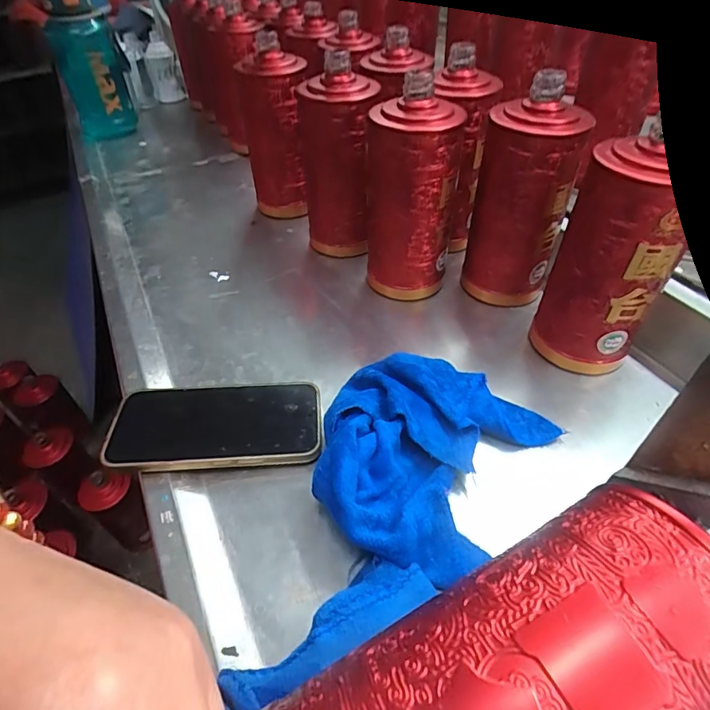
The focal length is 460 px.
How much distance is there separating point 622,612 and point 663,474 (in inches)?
4.04

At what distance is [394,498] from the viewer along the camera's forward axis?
12.42 inches

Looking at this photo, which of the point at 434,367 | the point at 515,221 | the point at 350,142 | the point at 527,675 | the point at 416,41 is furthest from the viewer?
the point at 416,41

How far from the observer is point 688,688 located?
0.133m

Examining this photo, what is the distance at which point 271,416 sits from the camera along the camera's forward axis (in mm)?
366

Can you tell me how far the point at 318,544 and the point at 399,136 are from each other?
1.146ft

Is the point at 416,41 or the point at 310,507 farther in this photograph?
the point at 416,41

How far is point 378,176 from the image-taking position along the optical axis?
18.79 inches

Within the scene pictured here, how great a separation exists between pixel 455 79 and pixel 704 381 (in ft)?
1.378

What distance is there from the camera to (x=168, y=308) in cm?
49.5

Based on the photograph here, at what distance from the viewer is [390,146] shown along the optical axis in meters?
0.429

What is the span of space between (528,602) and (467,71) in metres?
0.508

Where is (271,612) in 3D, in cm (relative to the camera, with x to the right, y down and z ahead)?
(-5.0, 15.2, 27.3)

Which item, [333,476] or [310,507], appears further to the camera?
[310,507]

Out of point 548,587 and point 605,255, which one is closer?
point 548,587

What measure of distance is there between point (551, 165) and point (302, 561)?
1.205ft

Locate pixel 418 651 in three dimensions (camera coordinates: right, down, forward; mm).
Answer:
(21, 98, 153)

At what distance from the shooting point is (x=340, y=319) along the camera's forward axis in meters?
0.480

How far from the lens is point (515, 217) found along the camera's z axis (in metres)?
0.429

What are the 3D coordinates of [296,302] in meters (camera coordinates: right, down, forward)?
(-0.064, -0.058, 0.502)

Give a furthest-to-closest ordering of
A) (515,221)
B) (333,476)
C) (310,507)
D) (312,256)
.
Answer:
(312,256)
(515,221)
(310,507)
(333,476)

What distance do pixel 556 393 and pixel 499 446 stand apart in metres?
0.094

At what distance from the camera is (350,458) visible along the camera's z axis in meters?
0.293
